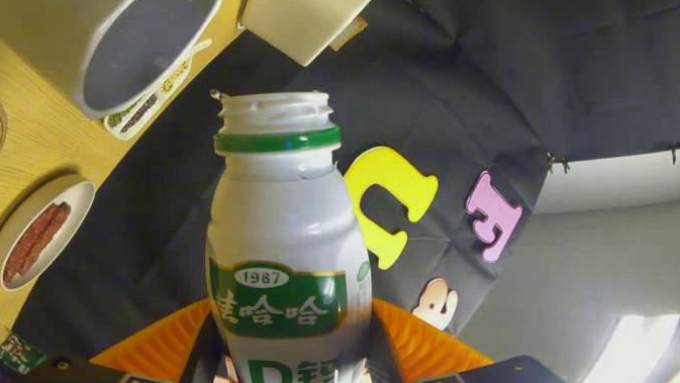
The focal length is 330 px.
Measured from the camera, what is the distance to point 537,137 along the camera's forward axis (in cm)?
139.2

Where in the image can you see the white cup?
(97, 1)

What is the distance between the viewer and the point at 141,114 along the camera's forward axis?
420 mm

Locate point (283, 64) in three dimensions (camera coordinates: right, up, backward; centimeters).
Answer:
(-14.8, 39.9, -83.5)

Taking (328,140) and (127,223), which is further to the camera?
(127,223)

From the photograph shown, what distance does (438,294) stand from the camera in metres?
1.105

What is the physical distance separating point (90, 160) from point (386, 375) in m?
0.510

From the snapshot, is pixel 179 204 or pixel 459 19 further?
pixel 459 19

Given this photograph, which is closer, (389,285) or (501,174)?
(389,285)

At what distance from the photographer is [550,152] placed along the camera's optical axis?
4.714ft

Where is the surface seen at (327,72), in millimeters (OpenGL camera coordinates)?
(-28, 394, -902)

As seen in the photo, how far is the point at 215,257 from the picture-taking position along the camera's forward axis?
94 millimetres

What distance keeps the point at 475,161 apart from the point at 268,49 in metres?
0.878

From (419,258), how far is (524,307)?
4.879ft

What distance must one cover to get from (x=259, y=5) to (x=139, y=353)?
1.929 feet

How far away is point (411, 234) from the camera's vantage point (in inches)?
40.91

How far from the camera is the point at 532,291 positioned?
195.4 cm

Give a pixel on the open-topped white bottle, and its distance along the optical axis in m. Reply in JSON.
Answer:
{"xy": [287, 270], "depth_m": 0.088}

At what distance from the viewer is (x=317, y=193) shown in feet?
0.314
